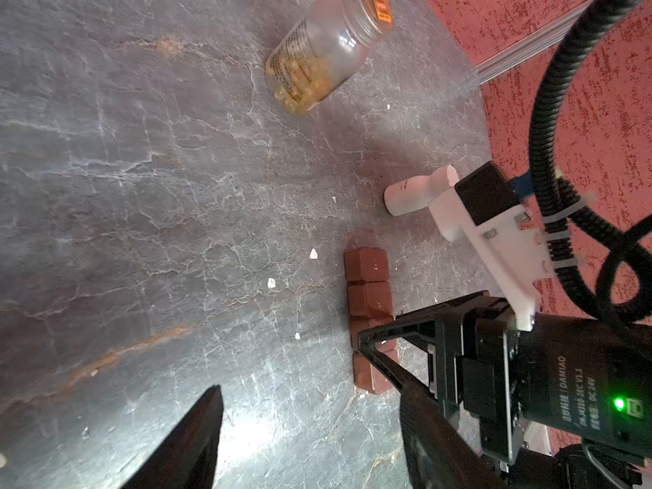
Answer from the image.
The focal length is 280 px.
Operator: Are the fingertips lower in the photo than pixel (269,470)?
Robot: no
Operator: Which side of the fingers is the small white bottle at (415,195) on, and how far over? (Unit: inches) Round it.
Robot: right by 4 in
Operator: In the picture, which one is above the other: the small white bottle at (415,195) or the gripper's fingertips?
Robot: the small white bottle at (415,195)
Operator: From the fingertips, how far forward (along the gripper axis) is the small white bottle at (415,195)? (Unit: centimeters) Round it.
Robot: 22 cm
